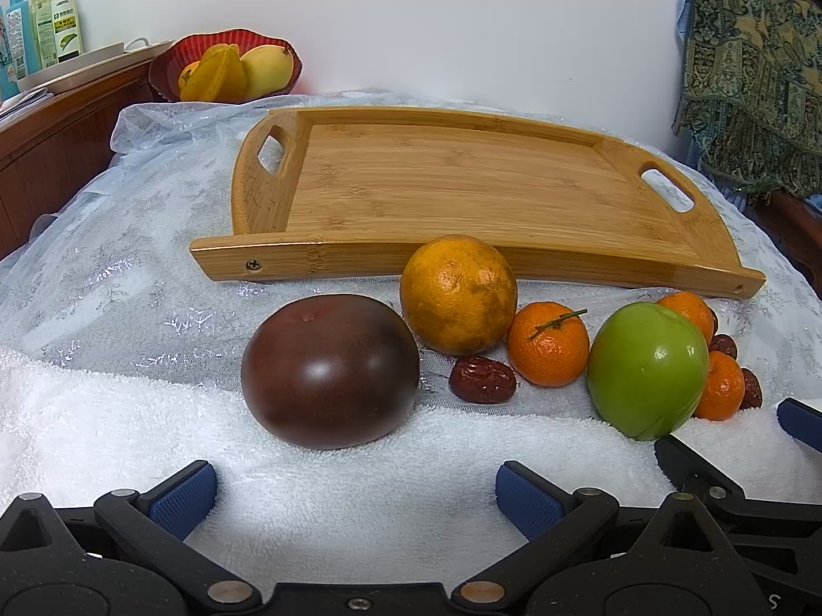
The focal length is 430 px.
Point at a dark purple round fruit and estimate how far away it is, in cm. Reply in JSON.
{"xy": [330, 367], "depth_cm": 13.8}
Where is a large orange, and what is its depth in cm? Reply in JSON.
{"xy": [458, 290], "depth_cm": 16.9}
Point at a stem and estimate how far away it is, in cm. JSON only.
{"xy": [554, 323], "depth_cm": 17.2}
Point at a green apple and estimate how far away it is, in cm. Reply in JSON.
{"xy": [647, 360], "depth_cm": 14.3}
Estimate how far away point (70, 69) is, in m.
0.354
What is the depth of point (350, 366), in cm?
13.9
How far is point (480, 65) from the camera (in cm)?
58.9
